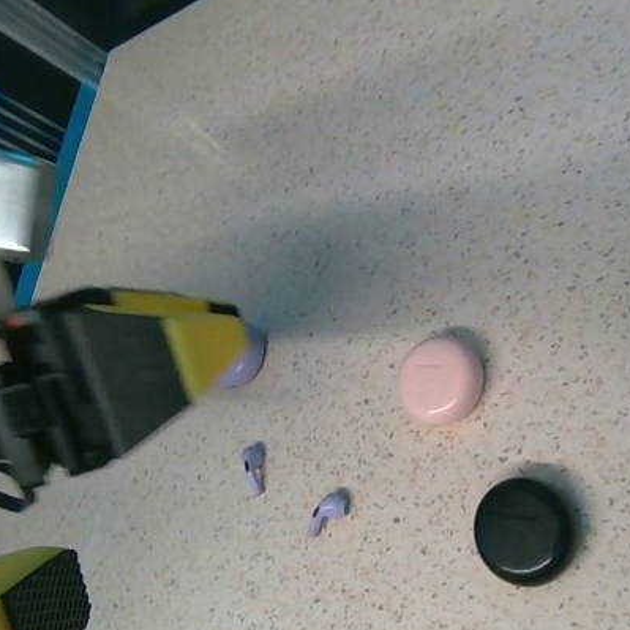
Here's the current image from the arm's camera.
What's the distance between the gripper's fingertips and the lilac buds? (in cm)

27.3 centimeters

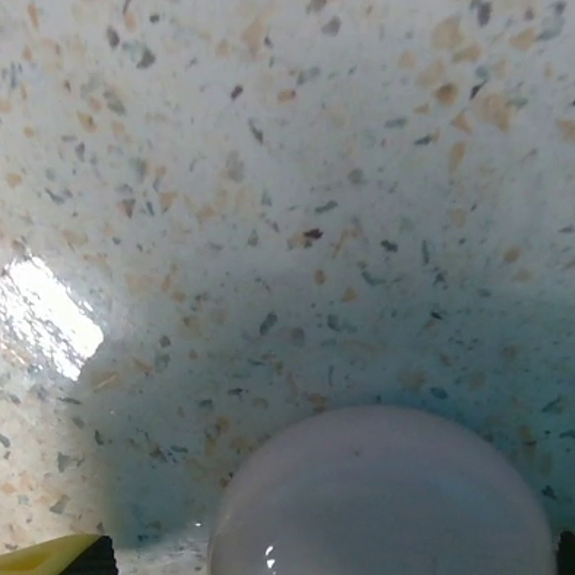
What's the distance between the gripper's fingertips and the pale lilac round charging case at pixel (384,555)? (in cm)

1.9 centimeters

